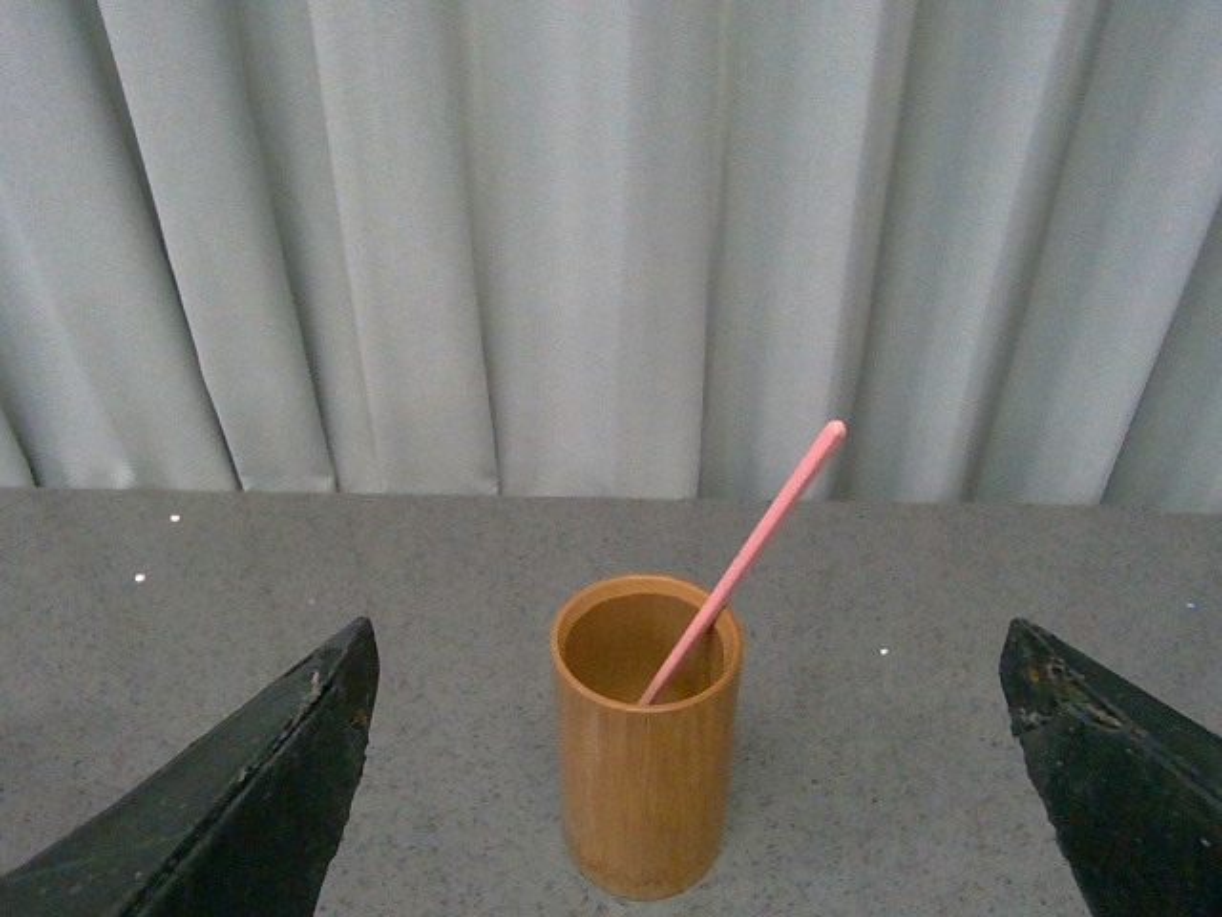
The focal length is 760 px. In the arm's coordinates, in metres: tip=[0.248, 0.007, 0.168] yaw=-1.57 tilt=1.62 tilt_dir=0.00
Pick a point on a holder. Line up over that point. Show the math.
Holder: at (646, 765)
Spot straight below the gripper: below the image
Error right in the image ≈ 0.000 m
Error up in the image ≈ 0.135 m
Image right, in the arm's axes = (cos(yaw), sin(yaw)) = (cos(-1.57), sin(-1.57)) = (0.001, -1.000)
Image up, in the arm's axes = (-sin(yaw), cos(yaw)) = (1.000, 0.001)
Move = error right × image right + error up × image up = 0.000 × (0.001, -1.000) + 0.135 × (1.000, 0.001) = (0.135, 0.000) m
Goal = tip + move = (0.248, 0.007) + (0.135, 0.000) = (0.383, 0.007) m
Distance to move = √(0.135² + 0.000²) = 0.135 m
Lined up before moving (within 0.02 m)? 0.135 ≥ 0.02, so no
